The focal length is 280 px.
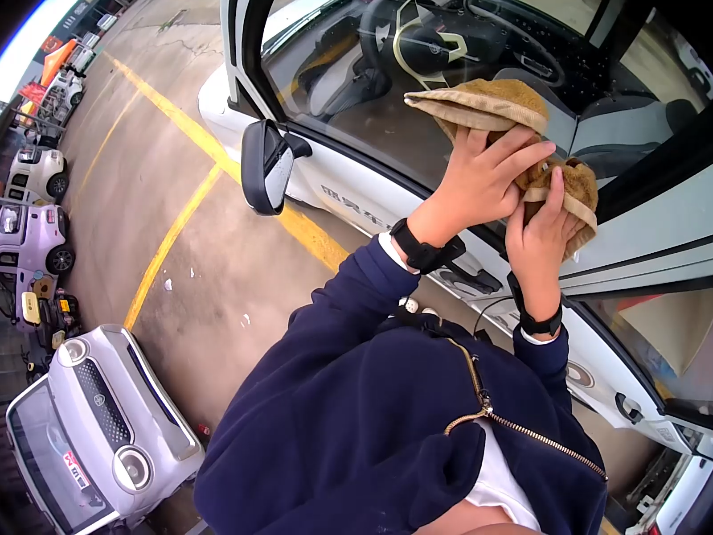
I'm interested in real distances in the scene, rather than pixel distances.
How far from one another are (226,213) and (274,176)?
1299 millimetres

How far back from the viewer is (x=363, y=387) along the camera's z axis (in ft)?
0.65

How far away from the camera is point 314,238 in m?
1.51

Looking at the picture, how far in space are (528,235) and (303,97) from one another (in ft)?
2.31

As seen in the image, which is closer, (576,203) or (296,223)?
(576,203)

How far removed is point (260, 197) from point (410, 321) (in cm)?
34.5

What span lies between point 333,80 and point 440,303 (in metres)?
1.01

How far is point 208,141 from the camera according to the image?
178.2 cm

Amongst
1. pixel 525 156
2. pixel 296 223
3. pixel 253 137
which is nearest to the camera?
pixel 525 156

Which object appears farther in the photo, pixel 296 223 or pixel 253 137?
pixel 296 223

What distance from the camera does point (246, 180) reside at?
1.464 feet

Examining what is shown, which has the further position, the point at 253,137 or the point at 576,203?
the point at 253,137

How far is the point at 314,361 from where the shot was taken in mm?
227

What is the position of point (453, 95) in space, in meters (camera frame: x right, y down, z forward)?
(0.088, -0.157, 0.203)

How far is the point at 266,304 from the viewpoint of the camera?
1510 mm

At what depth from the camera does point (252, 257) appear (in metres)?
1.57

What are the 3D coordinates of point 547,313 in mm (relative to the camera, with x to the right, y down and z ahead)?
(239, 53, 278)

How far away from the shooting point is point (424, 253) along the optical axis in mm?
306

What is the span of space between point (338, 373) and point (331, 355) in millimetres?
28

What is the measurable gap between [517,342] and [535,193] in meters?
0.20

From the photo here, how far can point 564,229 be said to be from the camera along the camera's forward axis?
237 millimetres

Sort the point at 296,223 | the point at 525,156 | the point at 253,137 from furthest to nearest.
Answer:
the point at 296,223 > the point at 253,137 > the point at 525,156

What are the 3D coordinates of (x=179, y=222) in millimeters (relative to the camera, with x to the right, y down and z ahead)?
(-1312, -357, 1724)
